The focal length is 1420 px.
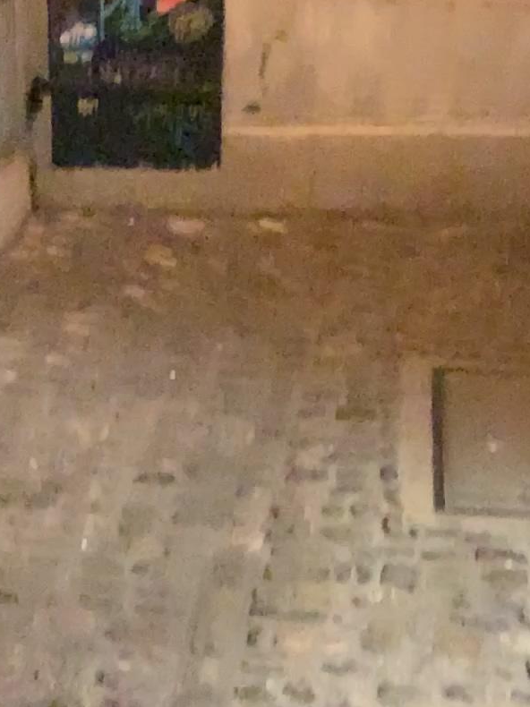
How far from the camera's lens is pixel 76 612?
251cm

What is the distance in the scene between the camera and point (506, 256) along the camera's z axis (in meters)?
5.02

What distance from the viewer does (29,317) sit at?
4.02m

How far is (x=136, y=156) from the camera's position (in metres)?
4.94

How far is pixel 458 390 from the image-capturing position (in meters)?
3.64

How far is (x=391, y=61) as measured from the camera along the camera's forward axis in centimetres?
514

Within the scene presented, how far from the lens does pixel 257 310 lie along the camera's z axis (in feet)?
13.9

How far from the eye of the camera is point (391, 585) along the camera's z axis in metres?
2.64

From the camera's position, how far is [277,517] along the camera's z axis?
2898 millimetres
